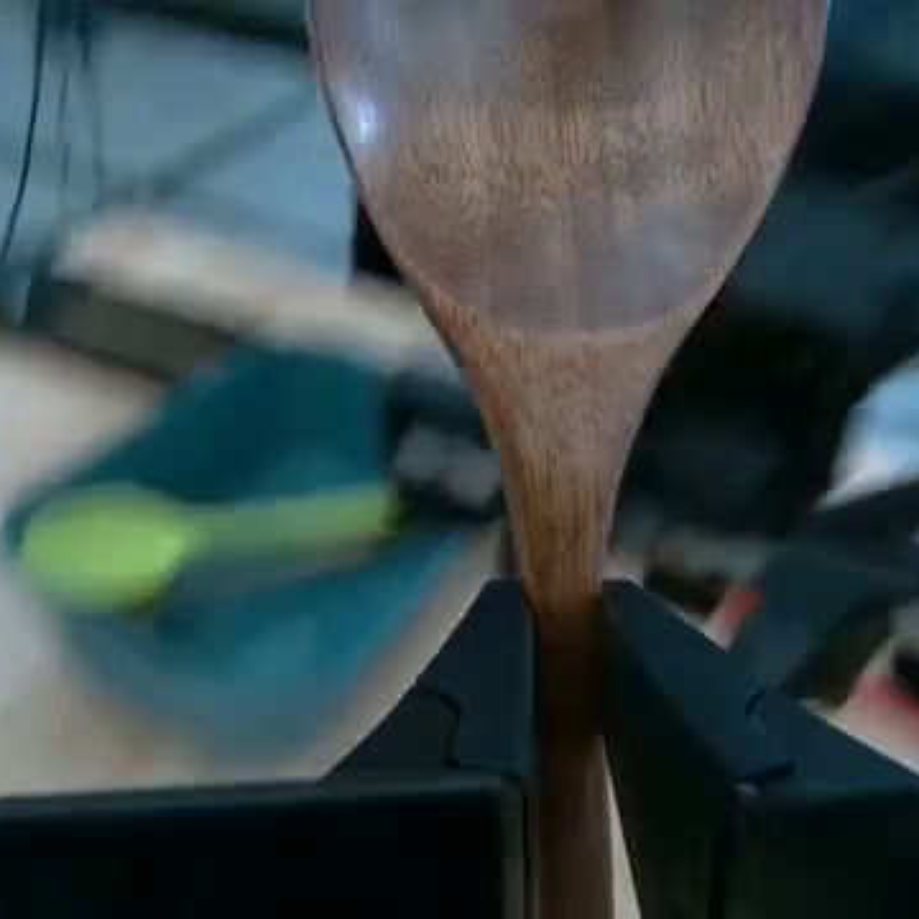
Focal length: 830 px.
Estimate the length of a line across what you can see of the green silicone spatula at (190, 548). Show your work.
True span ≈ 15.0 cm
Edge pixels: (21, 548), (351, 548)
Span in pixels = 351 - 21 = 330 px
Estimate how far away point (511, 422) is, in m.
0.100
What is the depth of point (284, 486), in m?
0.455
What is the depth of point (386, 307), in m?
0.615
